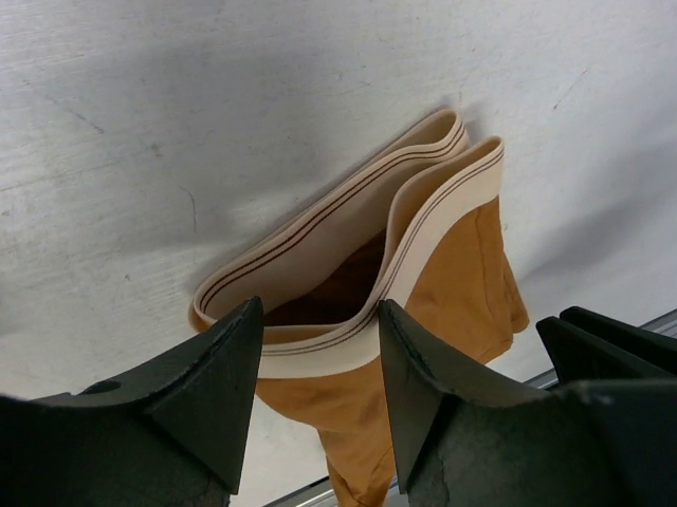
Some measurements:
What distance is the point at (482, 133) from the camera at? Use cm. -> 18.6 cm
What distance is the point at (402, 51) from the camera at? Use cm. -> 14.7 cm
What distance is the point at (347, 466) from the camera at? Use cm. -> 25.1 cm
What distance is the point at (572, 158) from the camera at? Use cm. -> 22.1 cm
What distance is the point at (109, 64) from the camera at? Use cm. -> 11.5 cm
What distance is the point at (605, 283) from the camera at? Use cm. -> 33.6 cm
